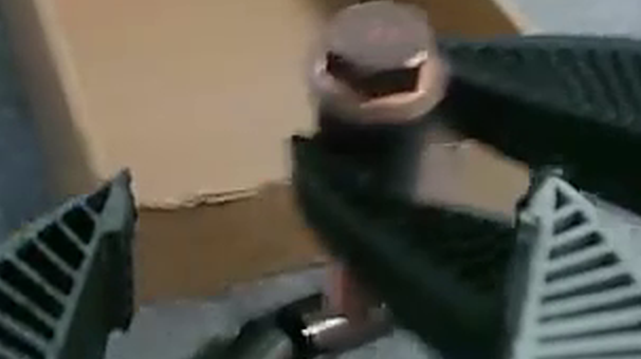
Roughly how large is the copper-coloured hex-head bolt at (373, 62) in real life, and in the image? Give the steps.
Real size ~ 1.8 cm
Edges: (312, 62), (443, 62)
Size in pixels = 443 - 312 = 131 px
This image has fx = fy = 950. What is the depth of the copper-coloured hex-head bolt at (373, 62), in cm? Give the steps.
Depth = focal length * real size / size in pixels = 950 * 1.8 / 131 = 13.1 cm
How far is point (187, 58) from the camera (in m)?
0.353
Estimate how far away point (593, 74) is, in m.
0.144
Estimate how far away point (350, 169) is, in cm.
14.3
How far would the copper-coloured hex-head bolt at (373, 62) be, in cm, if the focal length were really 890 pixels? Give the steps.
Depth = focal length * real size / size in pixels = 890 * 1.8 / 131 = 12.2 cm
